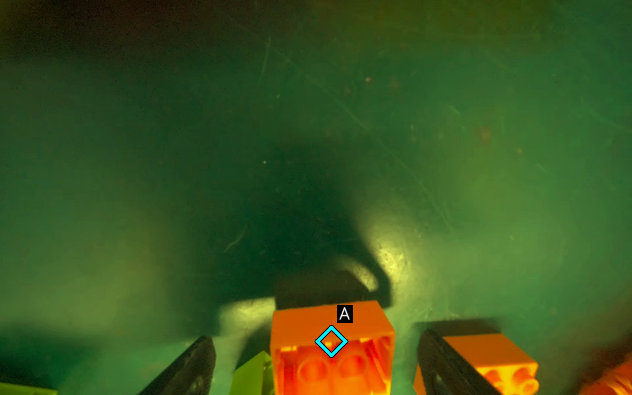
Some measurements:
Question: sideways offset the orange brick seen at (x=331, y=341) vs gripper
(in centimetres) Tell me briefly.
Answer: 0.9 cm to the right or so.

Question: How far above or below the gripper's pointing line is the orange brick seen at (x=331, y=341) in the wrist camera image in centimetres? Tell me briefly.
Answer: 0.7 cm up relative to the gripper axis.

